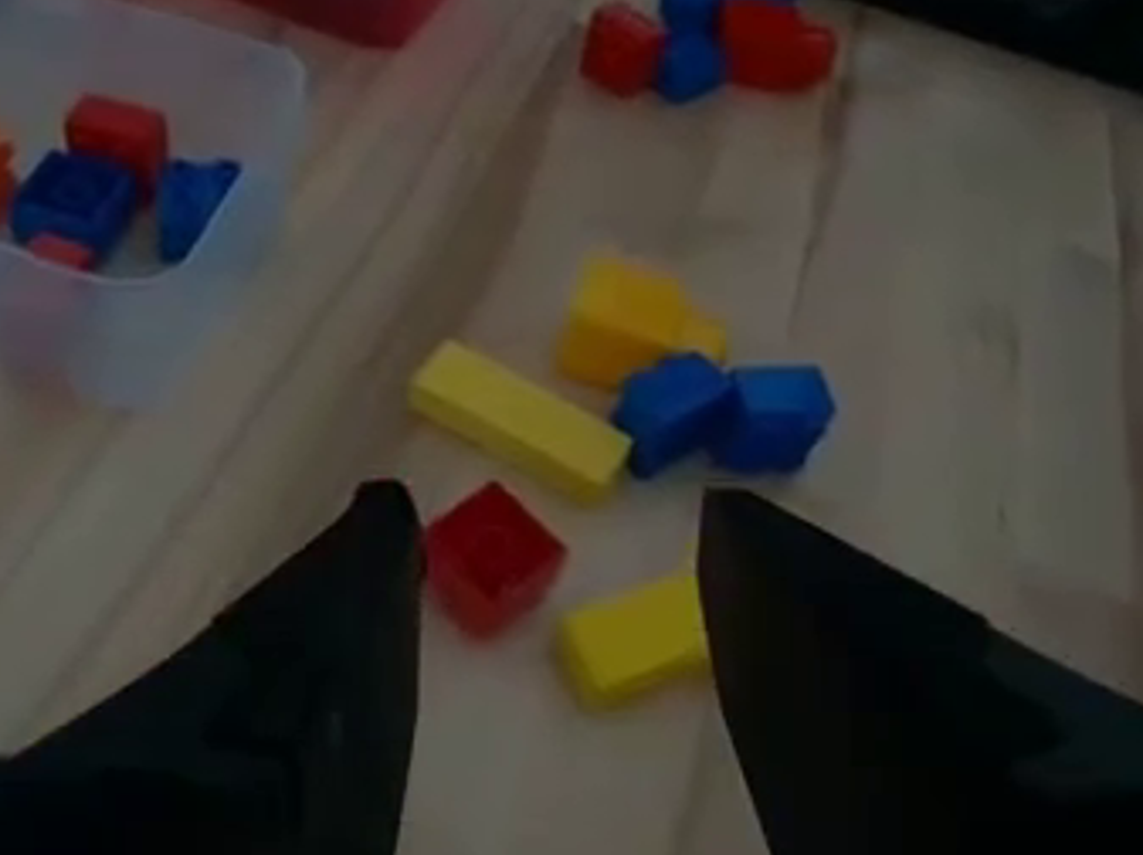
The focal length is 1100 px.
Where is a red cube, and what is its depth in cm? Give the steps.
Position in the image: (493, 554)
Edge pixels: (438, 601), (537, 519)
Span in the image = √((537 − 438)² + (601 − 519)²) = 129 px
Actual span ≈ 3.7 cm
Distance from the camera = focal length × actual span / span in the image = 1100 × 3.7 / 129 = 31.6 cm
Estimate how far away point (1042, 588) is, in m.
0.36
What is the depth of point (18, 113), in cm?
42.8
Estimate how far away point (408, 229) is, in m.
0.43
